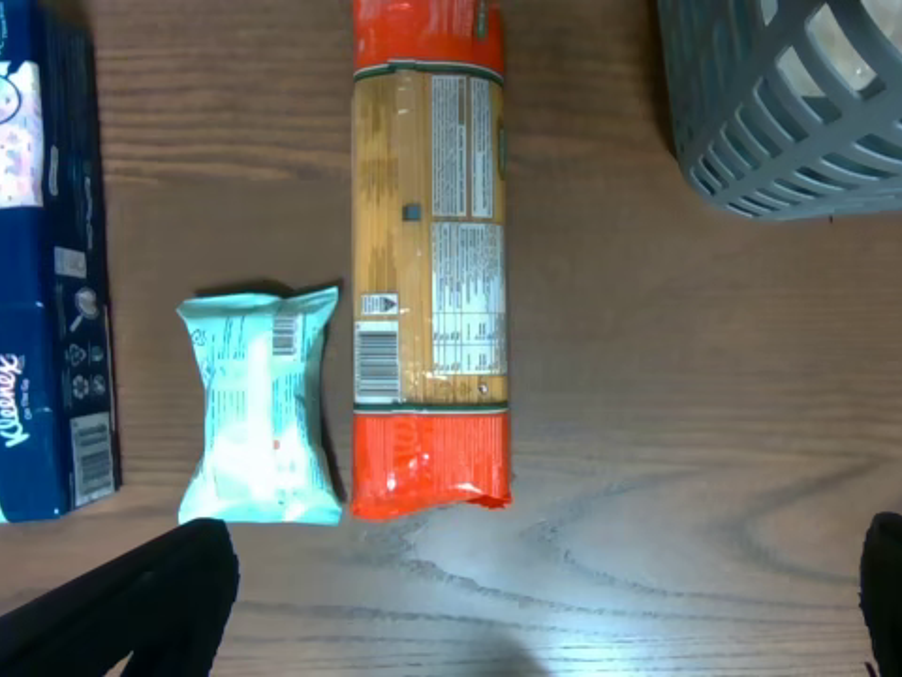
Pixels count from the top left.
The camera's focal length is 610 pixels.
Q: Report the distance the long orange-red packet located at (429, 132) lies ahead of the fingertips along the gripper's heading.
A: That'd be 26.2 centimetres.
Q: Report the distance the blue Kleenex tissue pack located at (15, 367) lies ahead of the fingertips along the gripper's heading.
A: That'd be 18.6 centimetres.
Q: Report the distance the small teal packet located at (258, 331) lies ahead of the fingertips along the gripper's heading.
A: That'd be 21.6 centimetres.
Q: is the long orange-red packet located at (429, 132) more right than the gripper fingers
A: nope
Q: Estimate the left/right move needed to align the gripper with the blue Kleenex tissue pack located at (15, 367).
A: It's 24.6 centimetres left.
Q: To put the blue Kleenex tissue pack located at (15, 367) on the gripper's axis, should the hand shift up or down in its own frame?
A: It's down in the gripper's frame.
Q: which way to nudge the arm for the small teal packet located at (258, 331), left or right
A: Left!
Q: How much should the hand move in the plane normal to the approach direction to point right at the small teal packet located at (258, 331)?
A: It's 13.8 centimetres left and 6.5 centimetres down.
